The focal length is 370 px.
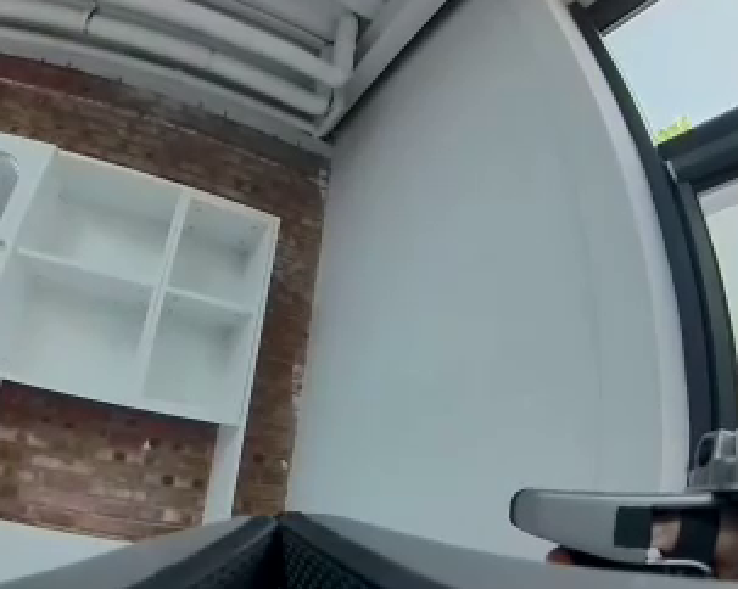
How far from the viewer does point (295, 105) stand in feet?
4.484

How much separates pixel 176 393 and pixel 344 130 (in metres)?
1.373

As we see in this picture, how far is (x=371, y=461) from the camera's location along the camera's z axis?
0.913m

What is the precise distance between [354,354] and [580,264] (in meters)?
0.683

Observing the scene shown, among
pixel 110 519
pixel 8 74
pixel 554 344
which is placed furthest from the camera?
pixel 8 74

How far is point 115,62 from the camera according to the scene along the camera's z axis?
3.580 feet

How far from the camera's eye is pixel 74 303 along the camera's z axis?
34.25 inches

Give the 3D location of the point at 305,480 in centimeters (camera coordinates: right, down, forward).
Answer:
(-18.9, 62.0, 112.3)

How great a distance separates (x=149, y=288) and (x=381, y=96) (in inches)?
47.41

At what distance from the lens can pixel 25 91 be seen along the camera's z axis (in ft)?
3.120

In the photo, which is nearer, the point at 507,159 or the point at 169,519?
the point at 507,159

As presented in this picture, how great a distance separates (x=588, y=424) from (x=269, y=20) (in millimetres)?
1793

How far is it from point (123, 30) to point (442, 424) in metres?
1.586

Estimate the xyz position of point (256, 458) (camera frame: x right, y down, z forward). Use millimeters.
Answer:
(-373, 579, 1168)

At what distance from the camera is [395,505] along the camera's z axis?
0.793 m

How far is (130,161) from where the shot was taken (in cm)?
115.4

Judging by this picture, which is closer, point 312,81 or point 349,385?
point 349,385

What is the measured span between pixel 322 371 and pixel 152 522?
0.768 metres

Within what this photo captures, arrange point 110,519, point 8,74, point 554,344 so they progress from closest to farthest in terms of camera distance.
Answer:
point 554,344
point 110,519
point 8,74

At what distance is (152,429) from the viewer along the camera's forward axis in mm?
981

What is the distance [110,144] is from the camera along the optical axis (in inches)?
44.17

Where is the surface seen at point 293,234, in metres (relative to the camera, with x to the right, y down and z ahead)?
(-0.303, -0.250, 1.494)

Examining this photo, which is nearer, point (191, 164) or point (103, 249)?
point (103, 249)
